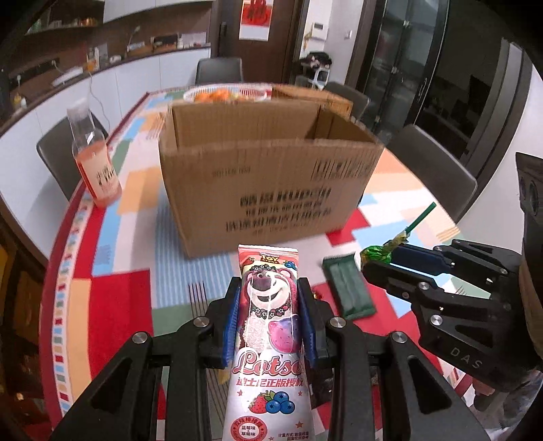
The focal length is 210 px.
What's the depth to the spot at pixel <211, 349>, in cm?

6.8 cm, roughly.

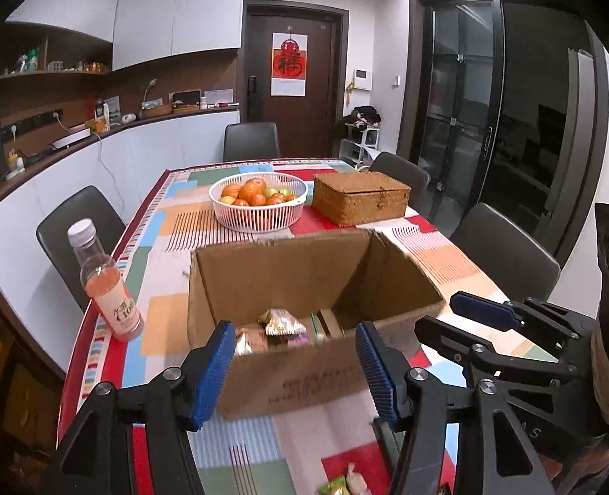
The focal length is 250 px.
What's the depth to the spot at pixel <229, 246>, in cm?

27.0 cm, roughly.

